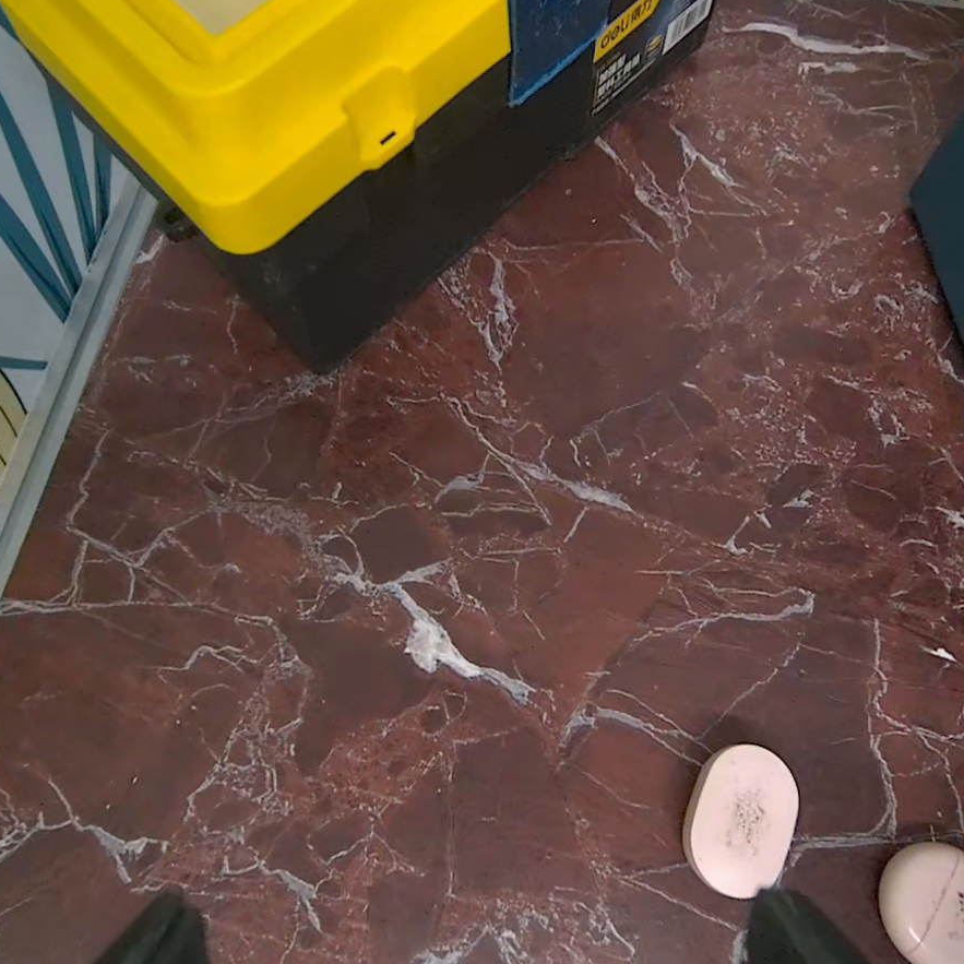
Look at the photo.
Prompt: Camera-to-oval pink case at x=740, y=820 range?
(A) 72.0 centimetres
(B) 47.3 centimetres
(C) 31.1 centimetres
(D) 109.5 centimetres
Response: C

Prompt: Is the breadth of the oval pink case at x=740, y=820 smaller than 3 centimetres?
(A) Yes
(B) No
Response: B

